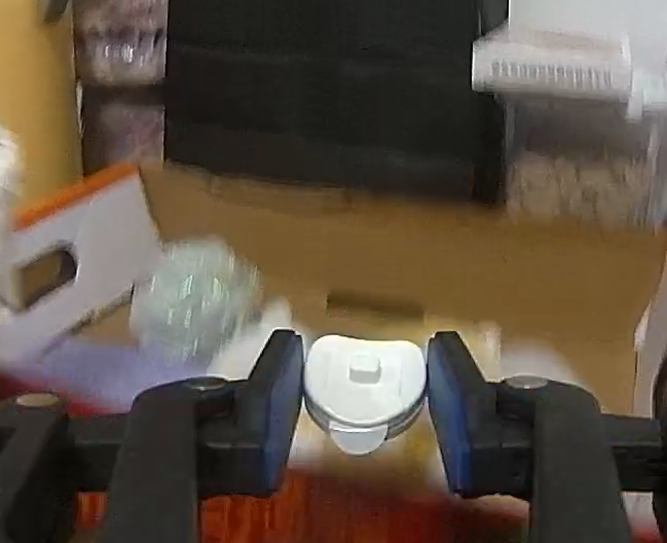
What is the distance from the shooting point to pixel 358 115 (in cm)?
54.0

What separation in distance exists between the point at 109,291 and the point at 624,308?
292mm

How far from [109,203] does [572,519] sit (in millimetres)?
415

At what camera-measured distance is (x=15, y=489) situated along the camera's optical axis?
72 mm

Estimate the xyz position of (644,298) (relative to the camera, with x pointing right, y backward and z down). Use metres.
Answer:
(0.166, -0.387, 0.018)

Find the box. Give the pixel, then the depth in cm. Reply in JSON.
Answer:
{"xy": [474, 287], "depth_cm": 42.1}

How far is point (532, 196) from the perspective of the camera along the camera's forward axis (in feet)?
1.659

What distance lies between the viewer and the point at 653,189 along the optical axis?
1.660 ft

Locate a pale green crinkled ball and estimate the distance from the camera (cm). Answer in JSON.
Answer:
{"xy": [195, 284], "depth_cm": 37.8}

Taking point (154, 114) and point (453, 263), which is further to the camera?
point (154, 114)

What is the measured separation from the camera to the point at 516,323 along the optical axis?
0.419m

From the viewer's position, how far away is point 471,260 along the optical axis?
1.361 ft

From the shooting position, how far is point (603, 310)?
39.8 centimetres

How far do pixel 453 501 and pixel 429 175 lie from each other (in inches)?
14.08

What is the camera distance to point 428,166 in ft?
1.737

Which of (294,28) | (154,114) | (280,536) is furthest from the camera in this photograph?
(154,114)

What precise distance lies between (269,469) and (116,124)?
1.884 feet

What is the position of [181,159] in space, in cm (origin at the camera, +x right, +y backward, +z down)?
(-12.4, -61.2, -8.9)

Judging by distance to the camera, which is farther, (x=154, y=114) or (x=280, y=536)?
(x=154, y=114)
